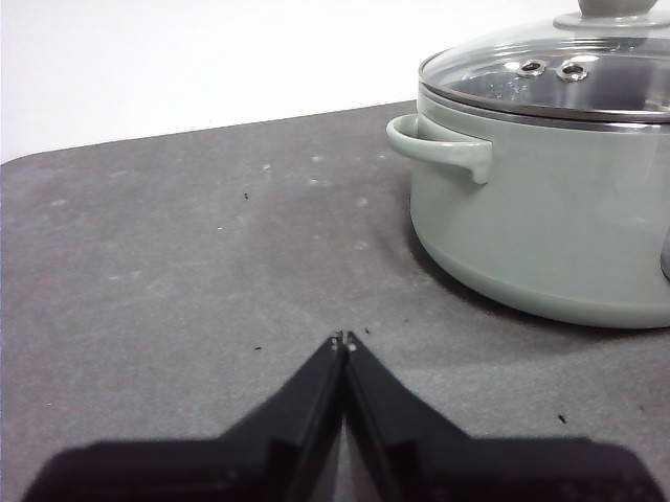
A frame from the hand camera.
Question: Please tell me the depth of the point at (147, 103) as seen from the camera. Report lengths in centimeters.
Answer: 70.0 cm, roughly.

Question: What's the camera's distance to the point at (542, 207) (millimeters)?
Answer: Its depth is about 253 mm.

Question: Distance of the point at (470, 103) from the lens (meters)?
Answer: Close to 0.265 m.

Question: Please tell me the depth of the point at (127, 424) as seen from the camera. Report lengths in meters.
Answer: It's roughly 0.265 m from the lens.

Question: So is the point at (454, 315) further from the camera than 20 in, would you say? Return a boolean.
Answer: false

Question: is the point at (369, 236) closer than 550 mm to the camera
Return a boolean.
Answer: true

